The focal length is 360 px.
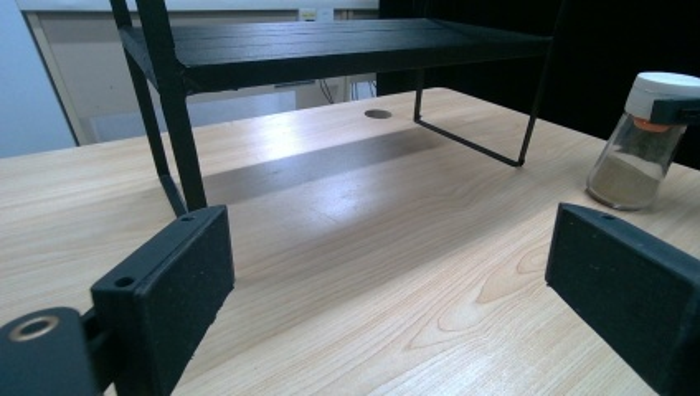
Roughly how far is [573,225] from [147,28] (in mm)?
198

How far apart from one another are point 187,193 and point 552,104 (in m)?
1.045

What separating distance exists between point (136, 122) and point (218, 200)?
1.343 meters

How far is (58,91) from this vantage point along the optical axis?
50.61 inches

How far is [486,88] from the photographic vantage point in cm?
111.6

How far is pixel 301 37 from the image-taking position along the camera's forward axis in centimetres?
30.5

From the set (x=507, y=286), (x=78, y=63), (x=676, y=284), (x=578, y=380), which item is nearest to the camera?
(x=676, y=284)

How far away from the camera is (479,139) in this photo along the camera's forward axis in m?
0.544

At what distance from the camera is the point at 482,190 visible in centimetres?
40.4

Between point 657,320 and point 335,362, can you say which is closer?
point 657,320

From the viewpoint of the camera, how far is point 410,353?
22.1cm

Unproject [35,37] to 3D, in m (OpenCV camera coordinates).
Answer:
(-1.038, -0.533, 1.180)

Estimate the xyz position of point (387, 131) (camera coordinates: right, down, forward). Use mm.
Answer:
(60, -103, 559)

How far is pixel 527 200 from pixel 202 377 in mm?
349

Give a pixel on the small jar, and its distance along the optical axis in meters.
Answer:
[639, 141], 0.339 meters

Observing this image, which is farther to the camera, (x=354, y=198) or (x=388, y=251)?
(x=354, y=198)

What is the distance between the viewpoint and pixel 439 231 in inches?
13.09

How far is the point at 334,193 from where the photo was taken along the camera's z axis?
38.7 cm
